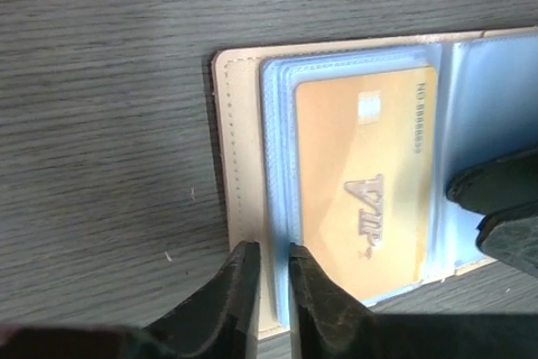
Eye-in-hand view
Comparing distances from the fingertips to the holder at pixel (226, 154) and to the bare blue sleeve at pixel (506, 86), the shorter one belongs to the holder.
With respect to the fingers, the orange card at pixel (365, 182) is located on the right.
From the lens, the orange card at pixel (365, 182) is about sixteen centimetres away.
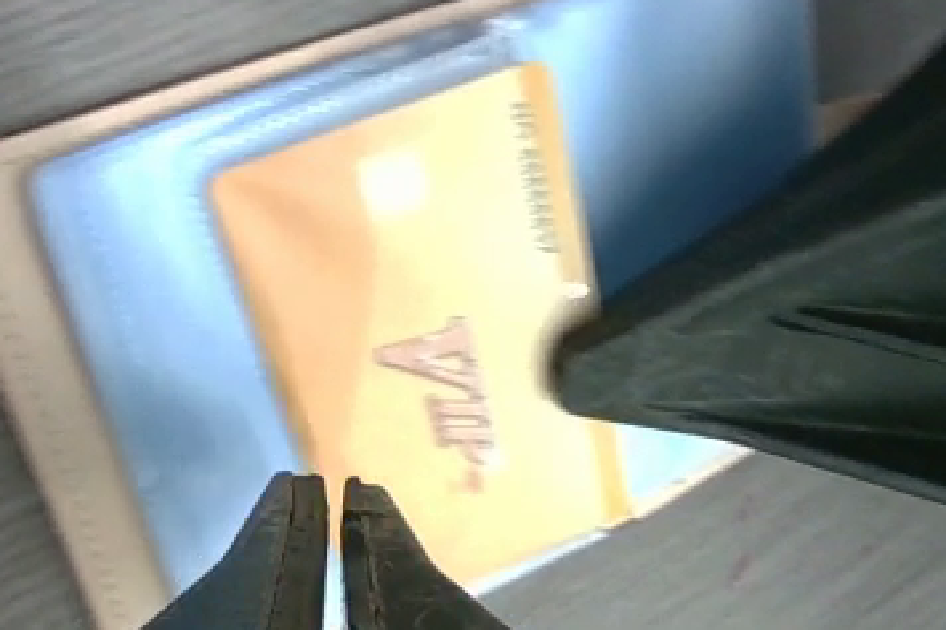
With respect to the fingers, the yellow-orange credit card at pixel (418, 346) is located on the right.
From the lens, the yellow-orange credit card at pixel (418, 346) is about sixteen centimetres away.
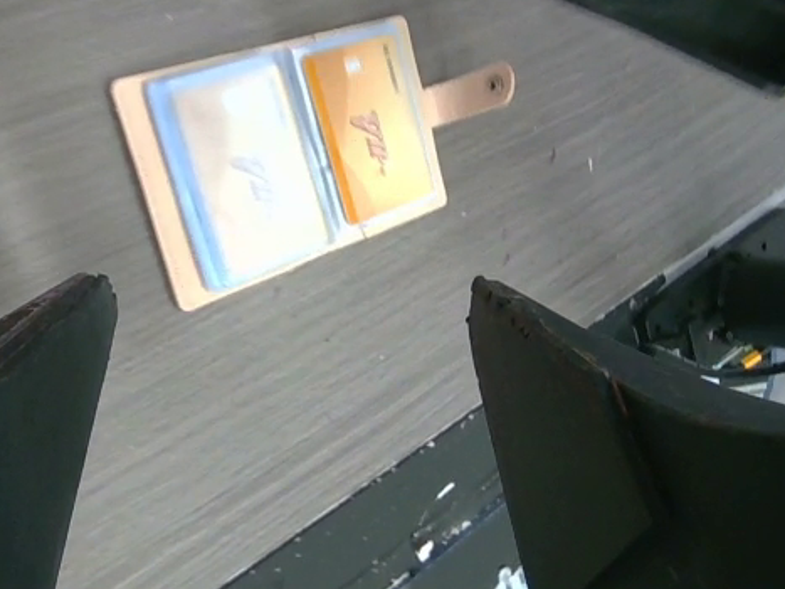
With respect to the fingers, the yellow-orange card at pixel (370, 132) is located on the right.
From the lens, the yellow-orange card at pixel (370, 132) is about thirty-three centimetres away.
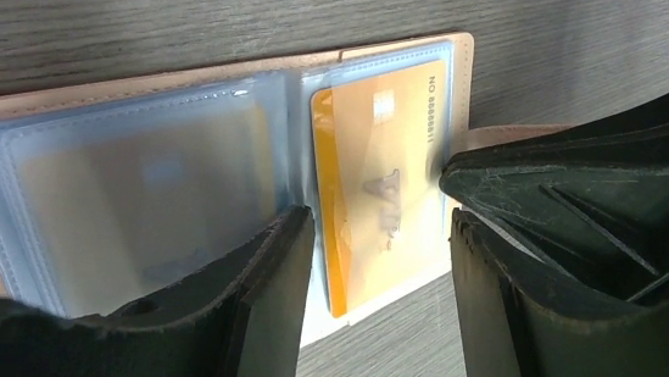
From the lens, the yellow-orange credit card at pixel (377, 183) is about sixteen centimetres away.
